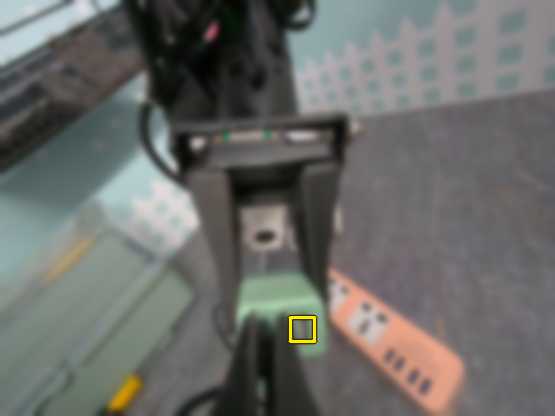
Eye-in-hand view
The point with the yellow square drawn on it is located 20 millimeters from the end effector's fingertips.
